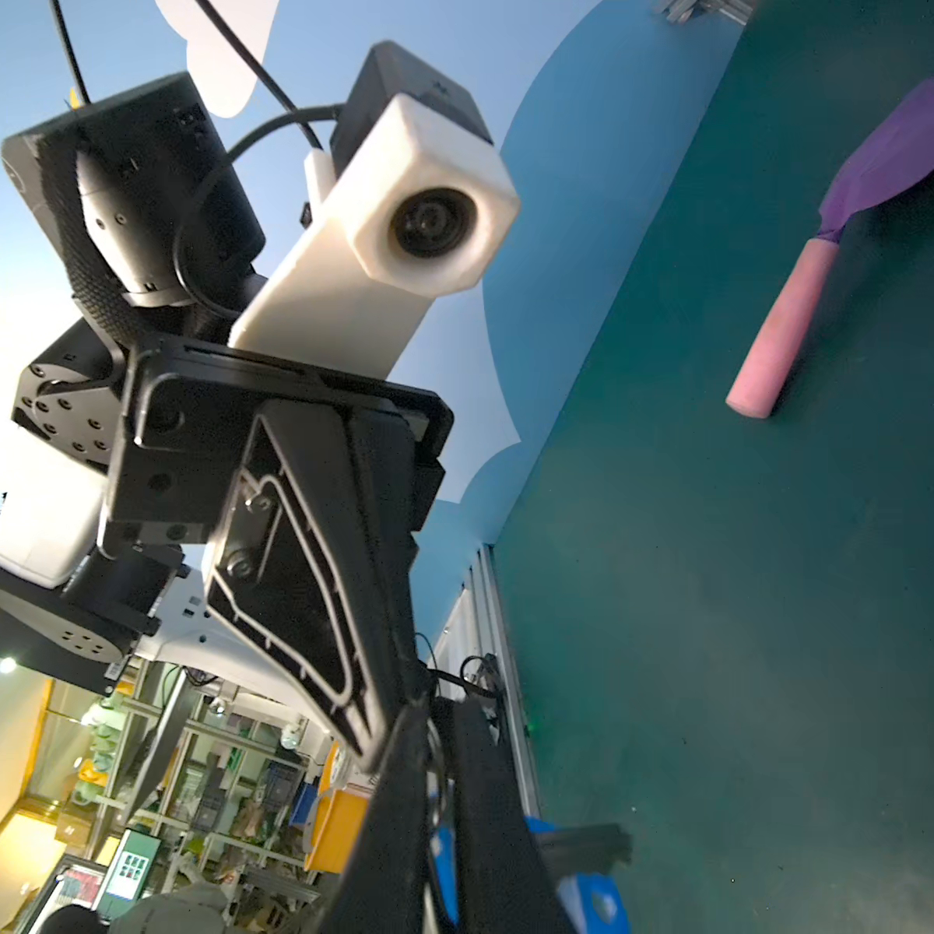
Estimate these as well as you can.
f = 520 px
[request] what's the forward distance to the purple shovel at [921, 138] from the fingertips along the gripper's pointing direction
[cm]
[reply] Roughly 24.9 cm ahead of the tips.
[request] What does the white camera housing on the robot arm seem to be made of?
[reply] Plastic, by the look of it
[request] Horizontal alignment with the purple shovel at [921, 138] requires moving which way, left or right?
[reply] Right, no doubt.
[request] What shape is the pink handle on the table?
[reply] It is a long, slim rod, roughly cylindrical with a blunt end.
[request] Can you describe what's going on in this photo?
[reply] A mostly black robot arm with a white-cased camera reaches in from the left beside a dark green tabletop. A purple tool with a pink handle lies on the table, and a blue wall with cloud-like shapes rises behind it. Cluttered shelves are visible in the background at the lower left.
